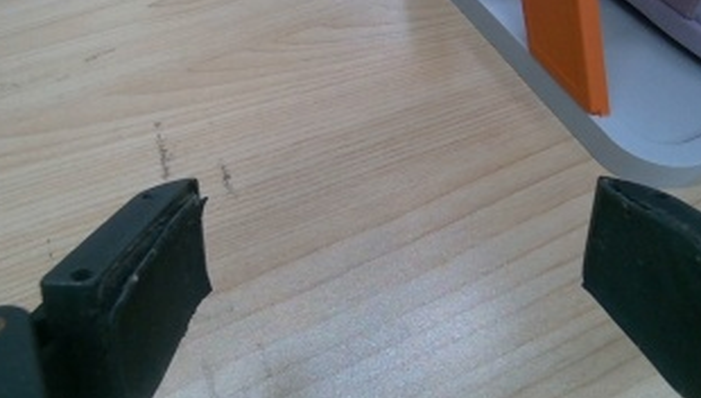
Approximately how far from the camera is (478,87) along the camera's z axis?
0.640 ft

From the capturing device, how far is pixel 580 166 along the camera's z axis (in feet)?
0.567

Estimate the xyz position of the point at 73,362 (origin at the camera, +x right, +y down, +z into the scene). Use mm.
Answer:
(-37, 22, 65)

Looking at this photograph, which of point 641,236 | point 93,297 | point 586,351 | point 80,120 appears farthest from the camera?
point 80,120

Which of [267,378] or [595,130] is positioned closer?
[267,378]

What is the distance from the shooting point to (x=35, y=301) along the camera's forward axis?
157 mm

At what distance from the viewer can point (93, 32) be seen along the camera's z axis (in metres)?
0.228

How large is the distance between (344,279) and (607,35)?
0.145 m

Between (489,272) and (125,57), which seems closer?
(489,272)

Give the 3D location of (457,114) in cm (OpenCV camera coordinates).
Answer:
(4.1, -3.3, 18.8)

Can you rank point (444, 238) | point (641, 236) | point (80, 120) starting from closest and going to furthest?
point (641, 236) → point (444, 238) → point (80, 120)

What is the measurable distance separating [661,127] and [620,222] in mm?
105

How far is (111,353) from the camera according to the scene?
0.065m

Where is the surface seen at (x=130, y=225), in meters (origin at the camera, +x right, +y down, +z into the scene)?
(-0.035, 0.004, 0.077)

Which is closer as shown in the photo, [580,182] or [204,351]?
[204,351]

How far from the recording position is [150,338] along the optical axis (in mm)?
76

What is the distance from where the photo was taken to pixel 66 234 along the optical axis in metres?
0.170

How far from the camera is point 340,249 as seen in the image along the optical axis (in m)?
0.161

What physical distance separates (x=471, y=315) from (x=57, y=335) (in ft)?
0.371

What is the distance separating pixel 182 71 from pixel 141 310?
0.162 metres

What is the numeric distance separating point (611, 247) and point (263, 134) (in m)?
0.132

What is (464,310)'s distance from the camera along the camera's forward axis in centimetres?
14.9

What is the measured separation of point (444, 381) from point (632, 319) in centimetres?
6.4
